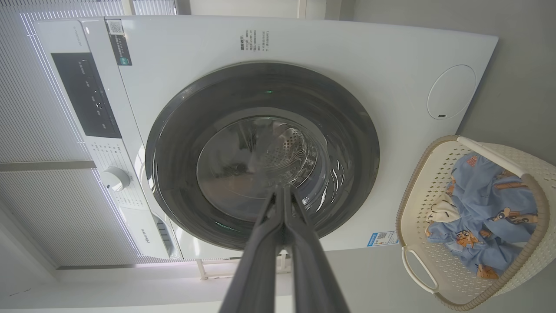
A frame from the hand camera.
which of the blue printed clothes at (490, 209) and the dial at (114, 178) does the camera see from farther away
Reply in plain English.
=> In this photo, of the blue printed clothes at (490, 209) and the dial at (114, 178), the more distant one is the dial.
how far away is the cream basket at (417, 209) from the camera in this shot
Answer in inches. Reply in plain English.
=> The cream basket at (417, 209) lies at roughly 20.0 in from the camera.
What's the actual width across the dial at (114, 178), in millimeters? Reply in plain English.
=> Side to side, the width of the dial at (114, 178) is about 53 mm.
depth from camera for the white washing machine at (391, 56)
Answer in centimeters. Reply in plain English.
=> The depth of the white washing machine at (391, 56) is 38.0 cm.
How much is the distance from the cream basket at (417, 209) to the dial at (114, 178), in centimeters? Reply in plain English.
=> The segment joining the cream basket at (417, 209) and the dial at (114, 178) has a length of 69.2 cm.
